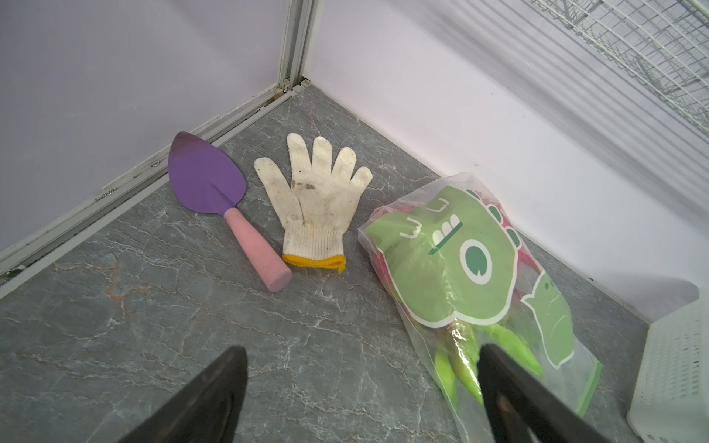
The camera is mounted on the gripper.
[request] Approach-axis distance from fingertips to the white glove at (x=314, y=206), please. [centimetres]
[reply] 23.6 centimetres
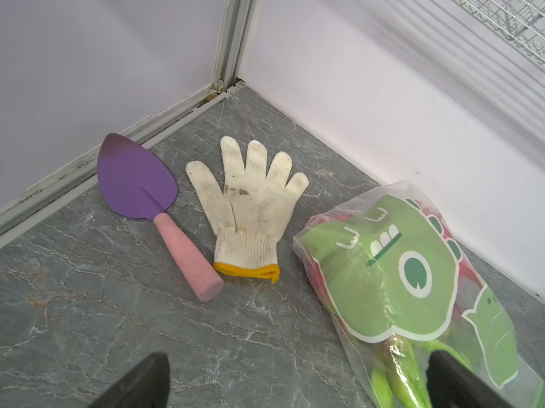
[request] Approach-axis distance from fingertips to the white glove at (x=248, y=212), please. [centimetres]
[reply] 24.0 centimetres
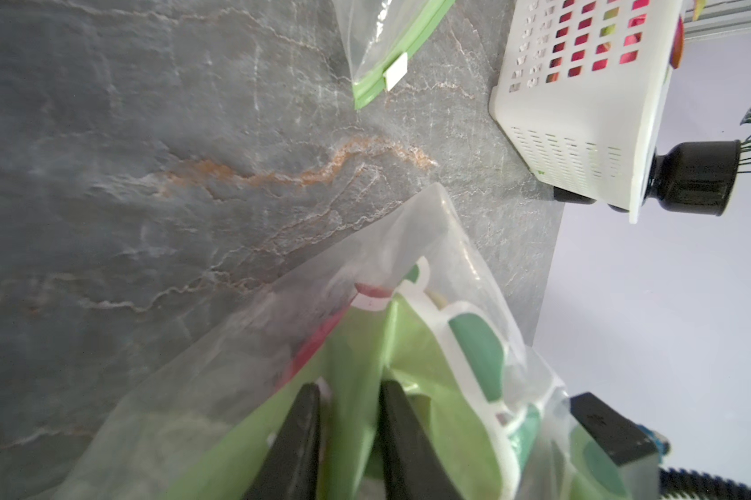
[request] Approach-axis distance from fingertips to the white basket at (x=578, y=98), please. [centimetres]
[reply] 15.7 centimetres
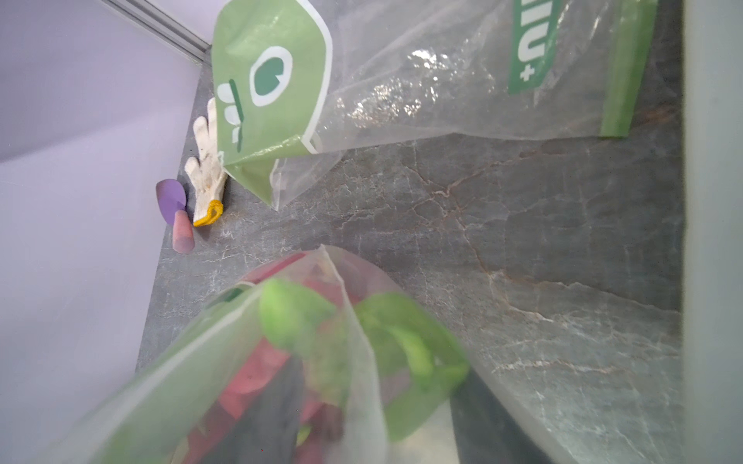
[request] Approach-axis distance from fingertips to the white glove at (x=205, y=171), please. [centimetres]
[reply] 34.3 centimetres
